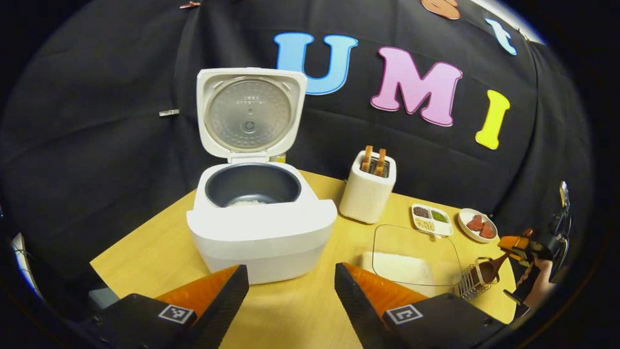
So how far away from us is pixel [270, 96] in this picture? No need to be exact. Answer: About 41 cm.
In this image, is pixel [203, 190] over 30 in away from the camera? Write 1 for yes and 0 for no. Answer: 0
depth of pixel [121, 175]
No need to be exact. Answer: About 58 cm.
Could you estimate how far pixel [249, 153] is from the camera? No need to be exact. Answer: About 48 cm.
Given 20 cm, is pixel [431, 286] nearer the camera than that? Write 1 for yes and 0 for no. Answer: 0
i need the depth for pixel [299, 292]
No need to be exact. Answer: About 33 cm.
